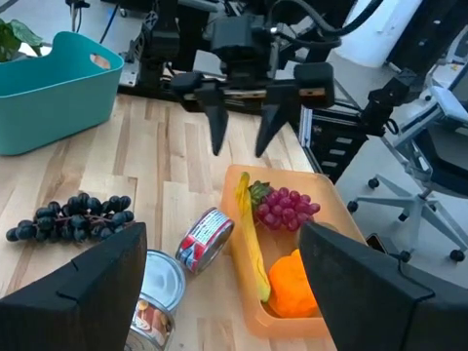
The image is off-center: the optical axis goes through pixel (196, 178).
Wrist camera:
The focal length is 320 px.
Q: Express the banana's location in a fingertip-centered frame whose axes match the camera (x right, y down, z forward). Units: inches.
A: (2.3, 0.2, 13.8)
